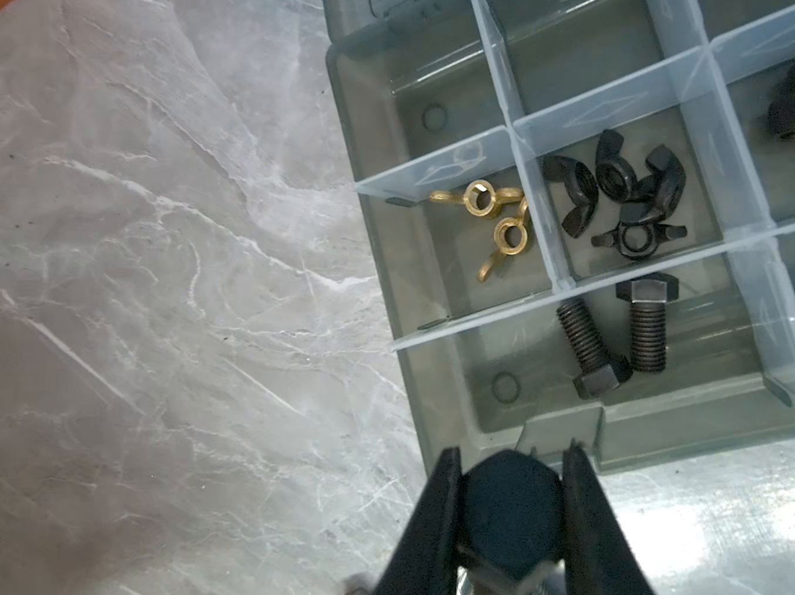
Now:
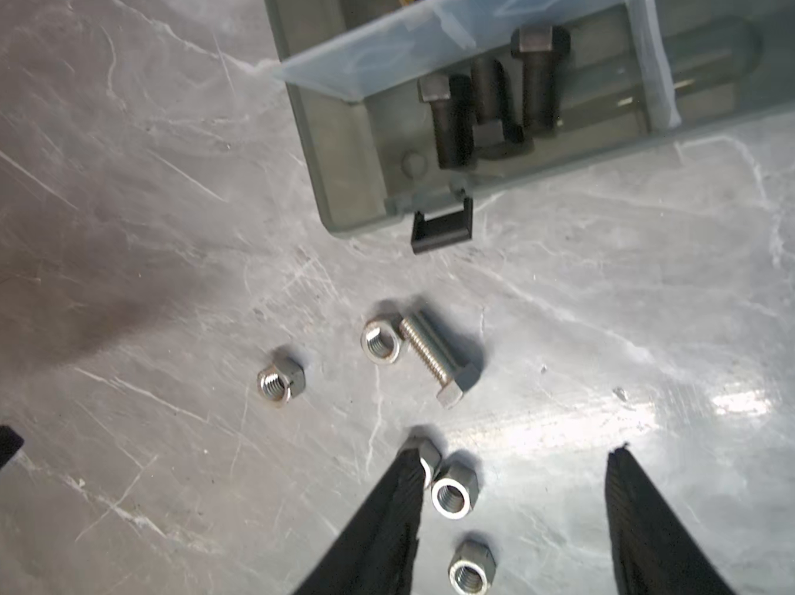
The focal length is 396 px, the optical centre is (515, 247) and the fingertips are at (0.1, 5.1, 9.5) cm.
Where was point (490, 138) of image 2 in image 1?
[601, 382]
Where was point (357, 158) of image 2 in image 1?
[445, 378]
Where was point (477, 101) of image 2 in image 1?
[582, 342]
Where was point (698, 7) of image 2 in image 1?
out of view
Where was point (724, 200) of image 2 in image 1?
out of view
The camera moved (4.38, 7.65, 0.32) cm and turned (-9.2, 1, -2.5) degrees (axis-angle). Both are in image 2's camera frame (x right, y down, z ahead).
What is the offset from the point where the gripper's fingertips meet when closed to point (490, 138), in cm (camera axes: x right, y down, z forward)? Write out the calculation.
In image 1: (601, 382)
Lens distortion: small, but non-square pixels can throw off triangulation
Depth ~ 17.8 cm
Right of the camera ~ -1.1 cm
Down from the camera ~ -4.6 cm
From the fingertips = (right, down, depth) - fingertips = (-1.1, -4.6, 17.8) - (0.1, 5.1, 9.5) = (-1.2, -9.7, 8.3) cm
If I closed now, would that point be between the fingertips? no
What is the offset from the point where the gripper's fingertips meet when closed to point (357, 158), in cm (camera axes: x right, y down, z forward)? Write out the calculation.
In image 1: (445, 378)
Lens distortion: small, but non-square pixels can throw off triangulation
Depth ~ 20.7 cm
Right of the camera ~ -8.3 cm
Down from the camera ~ -4.3 cm
From the fingertips = (right, down, depth) - fingertips = (-8.3, -4.3, 20.7) - (0.1, 5.1, 9.5) = (-8.4, -9.4, 11.2) cm
If I closed now, would that point be between the fingertips? no
